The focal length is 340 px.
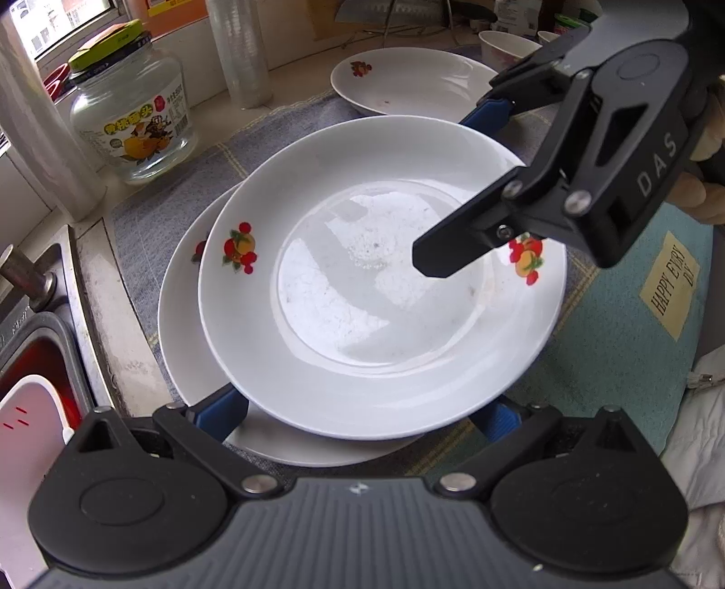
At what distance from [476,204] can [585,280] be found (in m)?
0.16

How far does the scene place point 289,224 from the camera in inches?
6.99

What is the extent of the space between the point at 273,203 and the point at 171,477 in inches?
5.79

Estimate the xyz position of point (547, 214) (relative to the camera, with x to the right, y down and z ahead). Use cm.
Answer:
(4.6, -2.2, 7.0)

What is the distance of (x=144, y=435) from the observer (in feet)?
0.26

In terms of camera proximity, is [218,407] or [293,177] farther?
[293,177]

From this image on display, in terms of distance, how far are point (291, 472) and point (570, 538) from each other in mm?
131

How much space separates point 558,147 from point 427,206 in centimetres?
10.3

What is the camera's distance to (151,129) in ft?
0.71

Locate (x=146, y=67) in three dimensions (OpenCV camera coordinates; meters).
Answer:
(-0.174, -0.194, 0.183)

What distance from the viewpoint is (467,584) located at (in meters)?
0.03

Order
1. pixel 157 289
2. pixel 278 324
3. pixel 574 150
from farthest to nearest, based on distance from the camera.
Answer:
1. pixel 157 289
2. pixel 278 324
3. pixel 574 150

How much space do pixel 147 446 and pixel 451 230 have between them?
0.12m

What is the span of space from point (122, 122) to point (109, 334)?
167 millimetres

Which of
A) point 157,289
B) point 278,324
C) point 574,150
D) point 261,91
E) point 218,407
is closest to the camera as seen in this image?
point 574,150

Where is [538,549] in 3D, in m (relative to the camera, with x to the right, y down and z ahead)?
(0.029, 0.040, 0.038)

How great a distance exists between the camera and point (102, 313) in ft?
0.65

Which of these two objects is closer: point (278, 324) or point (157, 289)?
point (278, 324)

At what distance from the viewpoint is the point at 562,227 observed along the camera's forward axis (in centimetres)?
6.4

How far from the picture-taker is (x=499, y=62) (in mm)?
293

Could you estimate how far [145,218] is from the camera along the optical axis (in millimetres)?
231

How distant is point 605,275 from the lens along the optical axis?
19.8 centimetres
